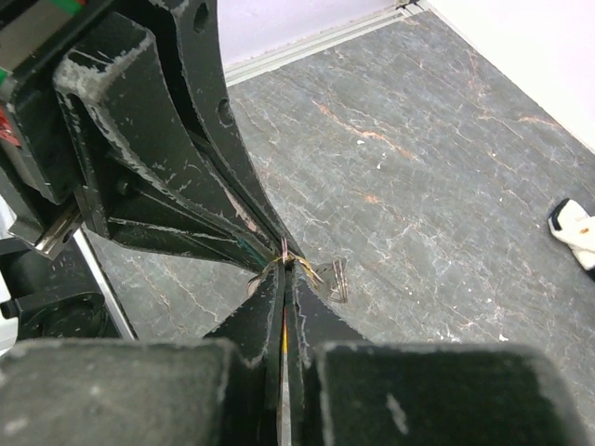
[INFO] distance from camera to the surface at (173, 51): 9.9 cm
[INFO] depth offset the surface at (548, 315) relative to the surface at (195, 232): 34.0 cm
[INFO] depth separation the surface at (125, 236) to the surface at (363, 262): 33.9 cm
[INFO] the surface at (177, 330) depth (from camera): 43.2 cm
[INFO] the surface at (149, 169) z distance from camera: 10.3 cm
